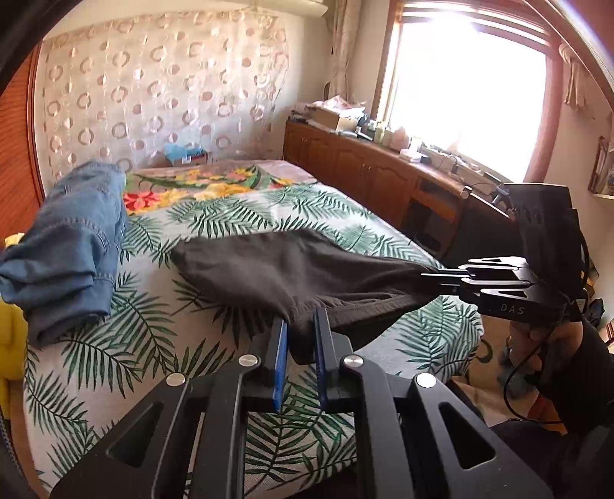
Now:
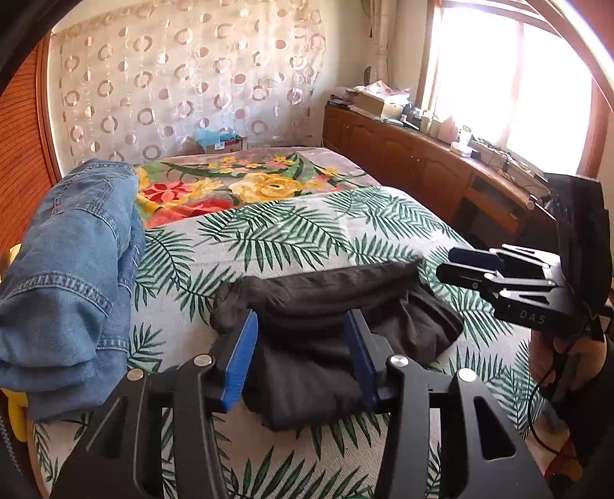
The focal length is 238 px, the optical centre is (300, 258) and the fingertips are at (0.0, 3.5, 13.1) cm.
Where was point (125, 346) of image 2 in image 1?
[112, 279]
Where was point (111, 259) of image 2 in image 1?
[112, 218]
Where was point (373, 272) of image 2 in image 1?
[285, 233]
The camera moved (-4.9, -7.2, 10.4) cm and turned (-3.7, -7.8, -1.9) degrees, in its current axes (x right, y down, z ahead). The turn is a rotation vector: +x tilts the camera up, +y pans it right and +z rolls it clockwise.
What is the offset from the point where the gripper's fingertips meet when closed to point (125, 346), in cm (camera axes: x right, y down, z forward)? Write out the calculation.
Same point in image 1: (112, 279)
Lens distortion: too large to triangulate
Depth ≈ 15.5 cm
Right of the camera ≈ -15.2 cm
Down from the camera ≈ 7.6 cm
Offset = (right, down, depth) − fingertips = (-15.2, 7.6, 15.5) − (0.0, 3.5, 13.1) = (-15.2, 4.1, 2.4) cm
Between the fingers? no
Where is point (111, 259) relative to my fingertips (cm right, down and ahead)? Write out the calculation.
Same point in image 1: (112, 218)
Lens distortion: too large to triangulate
Depth ≈ 14.3 cm
Right of the camera ≈ -14.8 cm
Down from the camera ≈ 0.1 cm
Offset = (right, down, depth) − fingertips = (-14.8, 0.1, 14.3) − (0.0, 3.5, 13.1) = (-14.8, -3.4, 1.2) cm
Between the fingers? no
